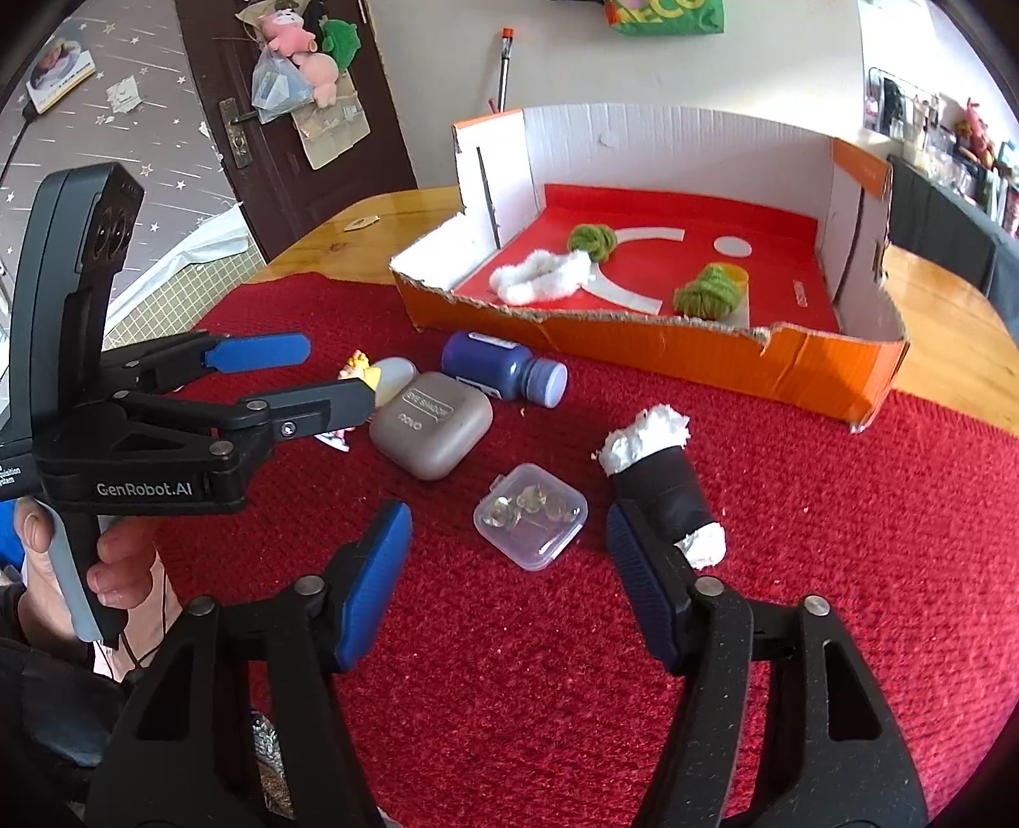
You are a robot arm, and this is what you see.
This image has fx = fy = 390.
Reading the scene right to left like a line of text, which comes first, the white tuft at 660,427 or the blue bottle at 504,369?
the white tuft
Using only one horizontal arrow key, which one, right or left, walks a crosshair from the blue bottle at 504,369 onto the white tuft at 660,427?
right
